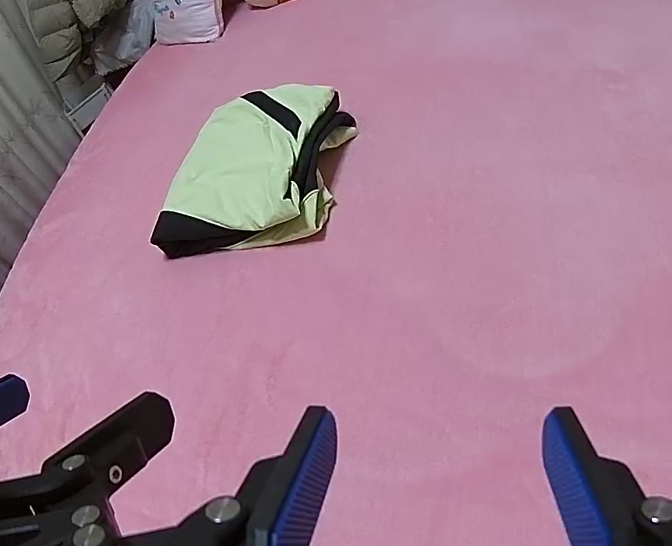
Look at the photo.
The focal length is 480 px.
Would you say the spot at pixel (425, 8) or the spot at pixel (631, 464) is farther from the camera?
the spot at pixel (425, 8)
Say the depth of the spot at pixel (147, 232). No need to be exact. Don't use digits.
seven hundred eighty millimetres
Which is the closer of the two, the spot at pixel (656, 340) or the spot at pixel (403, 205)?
the spot at pixel (656, 340)
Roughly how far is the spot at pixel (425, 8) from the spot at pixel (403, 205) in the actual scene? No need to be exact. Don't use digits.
six hundred twenty-seven millimetres
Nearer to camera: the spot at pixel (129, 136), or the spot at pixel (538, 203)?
the spot at pixel (538, 203)
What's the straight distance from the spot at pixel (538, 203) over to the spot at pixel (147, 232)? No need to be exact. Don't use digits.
six hundred twenty millimetres
